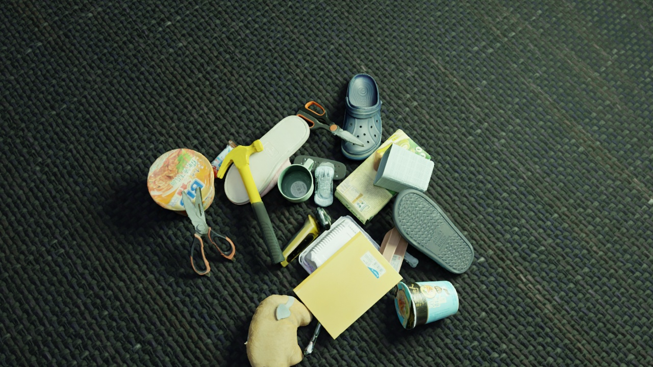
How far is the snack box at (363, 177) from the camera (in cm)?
118.2
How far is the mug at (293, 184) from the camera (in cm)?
113.5
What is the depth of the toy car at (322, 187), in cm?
116.9
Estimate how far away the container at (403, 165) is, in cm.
111.0
